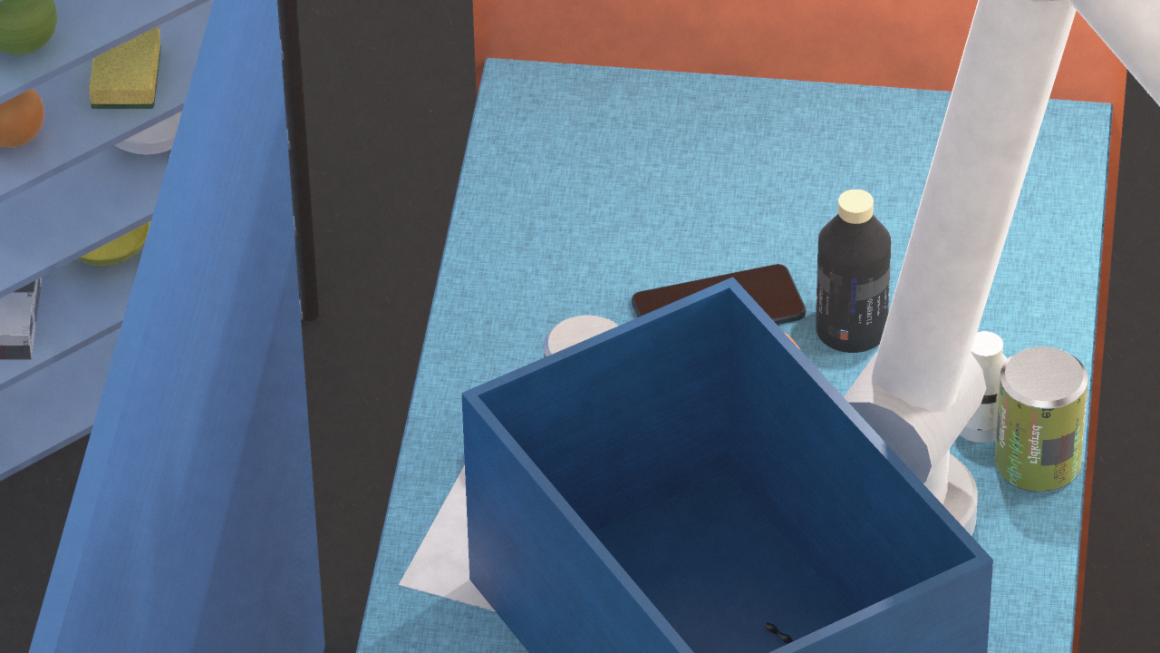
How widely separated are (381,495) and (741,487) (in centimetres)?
126.5

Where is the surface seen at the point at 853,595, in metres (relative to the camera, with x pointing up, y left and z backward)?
(-0.223, -0.227, -4.037)

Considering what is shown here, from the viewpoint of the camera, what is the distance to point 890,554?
3941mm

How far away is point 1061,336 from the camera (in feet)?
14.09

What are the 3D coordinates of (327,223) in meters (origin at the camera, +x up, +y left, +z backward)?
(0.120, 0.296, -5.695)

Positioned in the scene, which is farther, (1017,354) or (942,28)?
(942,28)

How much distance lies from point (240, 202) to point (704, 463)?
58.1 cm

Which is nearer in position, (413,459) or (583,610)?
(583,610)

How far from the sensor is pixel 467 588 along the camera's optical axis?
4084 mm

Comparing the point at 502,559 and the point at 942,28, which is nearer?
the point at 502,559

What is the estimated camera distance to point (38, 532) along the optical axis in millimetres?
5338

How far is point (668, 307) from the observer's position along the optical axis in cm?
400.8

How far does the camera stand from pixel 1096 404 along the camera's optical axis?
15.714ft

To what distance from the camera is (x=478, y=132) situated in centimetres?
450.3

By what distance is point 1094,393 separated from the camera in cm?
478.0

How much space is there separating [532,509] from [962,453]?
0.47 meters

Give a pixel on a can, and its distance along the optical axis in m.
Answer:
(1040, 419), 4.090 m

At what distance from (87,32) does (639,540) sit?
4.138 feet
